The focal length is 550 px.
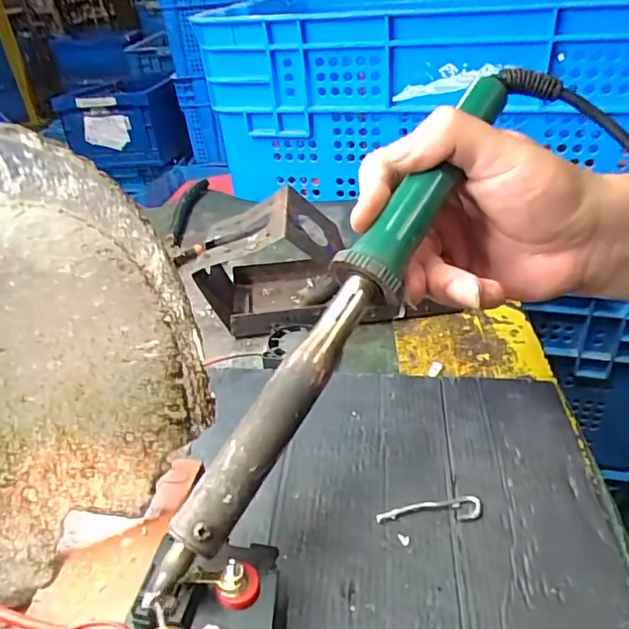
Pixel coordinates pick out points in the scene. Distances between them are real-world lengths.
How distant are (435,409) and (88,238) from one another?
20.7 centimetres

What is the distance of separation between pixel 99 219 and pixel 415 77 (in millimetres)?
478

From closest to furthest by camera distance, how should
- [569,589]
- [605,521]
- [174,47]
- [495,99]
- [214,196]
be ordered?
1. [569,589]
2. [605,521]
3. [495,99]
4. [214,196]
5. [174,47]

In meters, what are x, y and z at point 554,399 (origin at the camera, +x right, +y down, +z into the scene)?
(0.133, 0.047, 0.306)

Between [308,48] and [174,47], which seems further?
[174,47]

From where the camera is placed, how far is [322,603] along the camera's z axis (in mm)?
223

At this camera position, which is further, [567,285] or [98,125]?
[98,125]

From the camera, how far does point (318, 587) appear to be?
0.749 feet

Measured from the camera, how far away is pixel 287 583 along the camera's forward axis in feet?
0.76

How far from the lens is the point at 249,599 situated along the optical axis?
205 millimetres

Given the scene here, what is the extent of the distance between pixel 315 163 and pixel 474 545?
50.2cm

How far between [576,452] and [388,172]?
0.17 metres

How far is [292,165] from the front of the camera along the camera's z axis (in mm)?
659

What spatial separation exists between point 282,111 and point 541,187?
0.43m

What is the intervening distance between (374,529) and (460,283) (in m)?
0.12

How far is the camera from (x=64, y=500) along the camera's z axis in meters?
0.23

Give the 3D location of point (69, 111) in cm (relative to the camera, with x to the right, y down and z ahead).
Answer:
(-80.5, -66.9, 181.7)

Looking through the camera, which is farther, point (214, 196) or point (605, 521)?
point (214, 196)

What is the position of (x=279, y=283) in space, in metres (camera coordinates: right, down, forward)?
(-0.027, -0.024, 0.431)

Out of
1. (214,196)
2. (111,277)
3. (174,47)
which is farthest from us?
(174,47)

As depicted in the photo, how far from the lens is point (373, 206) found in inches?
9.48

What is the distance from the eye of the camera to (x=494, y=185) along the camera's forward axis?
24.2 cm

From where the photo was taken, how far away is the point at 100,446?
0.23 meters
